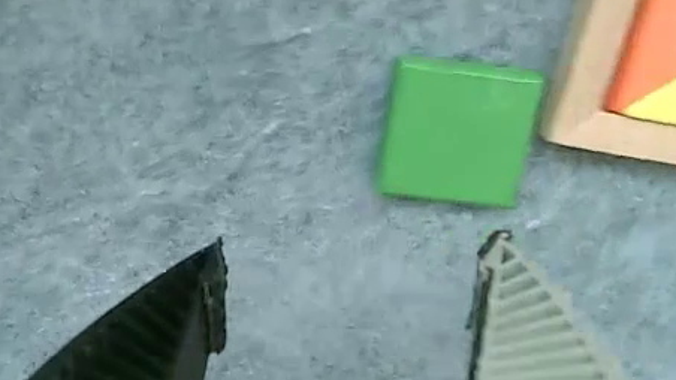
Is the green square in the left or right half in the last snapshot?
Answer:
right
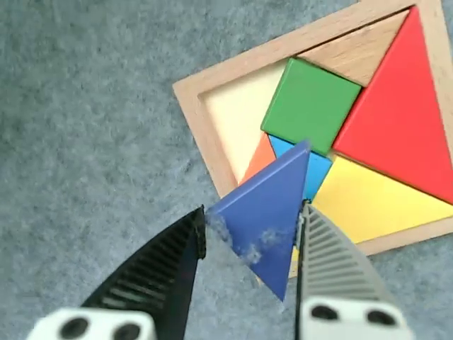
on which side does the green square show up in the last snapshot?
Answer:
right
